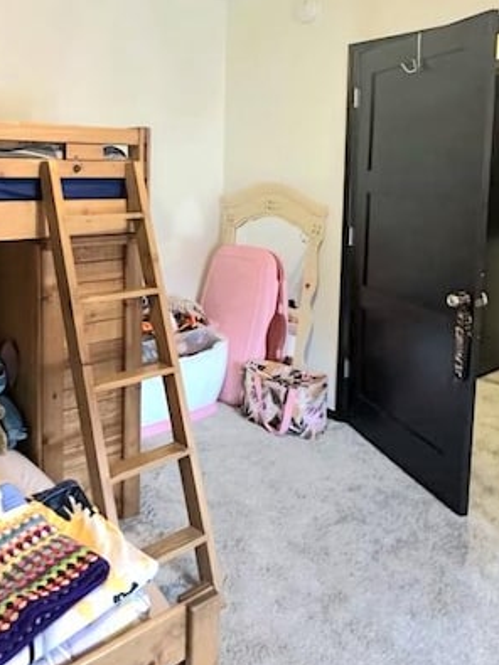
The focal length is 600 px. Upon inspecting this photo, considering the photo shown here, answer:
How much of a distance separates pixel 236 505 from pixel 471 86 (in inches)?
79.6

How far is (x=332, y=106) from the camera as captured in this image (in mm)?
3416

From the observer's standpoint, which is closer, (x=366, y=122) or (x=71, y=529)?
(x=71, y=529)

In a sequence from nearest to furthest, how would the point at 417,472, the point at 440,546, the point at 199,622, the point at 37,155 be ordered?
the point at 199,622, the point at 37,155, the point at 440,546, the point at 417,472

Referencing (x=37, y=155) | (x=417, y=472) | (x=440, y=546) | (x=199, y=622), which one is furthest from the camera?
(x=417, y=472)

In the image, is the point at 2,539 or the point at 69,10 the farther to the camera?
the point at 69,10

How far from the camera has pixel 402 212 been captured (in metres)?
3.05

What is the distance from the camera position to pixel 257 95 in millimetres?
3779

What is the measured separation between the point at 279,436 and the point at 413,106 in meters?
1.84

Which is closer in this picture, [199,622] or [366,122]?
[199,622]

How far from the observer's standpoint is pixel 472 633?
88.5 inches

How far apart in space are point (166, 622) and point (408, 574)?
135 cm

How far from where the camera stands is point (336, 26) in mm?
3286

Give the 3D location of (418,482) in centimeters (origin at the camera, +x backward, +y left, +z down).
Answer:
(-315, -76, 66)

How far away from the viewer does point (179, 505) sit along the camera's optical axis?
9.01ft

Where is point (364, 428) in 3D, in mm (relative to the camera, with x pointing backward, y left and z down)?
(-3591, -598, 486)

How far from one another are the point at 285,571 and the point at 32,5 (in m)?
2.91

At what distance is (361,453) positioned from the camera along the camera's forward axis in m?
3.42

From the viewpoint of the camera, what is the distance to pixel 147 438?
10.7 feet

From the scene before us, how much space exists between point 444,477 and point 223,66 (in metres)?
2.78

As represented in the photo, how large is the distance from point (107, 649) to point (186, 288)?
2.97 metres

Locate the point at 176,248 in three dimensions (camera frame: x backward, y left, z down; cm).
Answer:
(-396, 50, -58)

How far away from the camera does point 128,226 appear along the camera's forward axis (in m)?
2.30
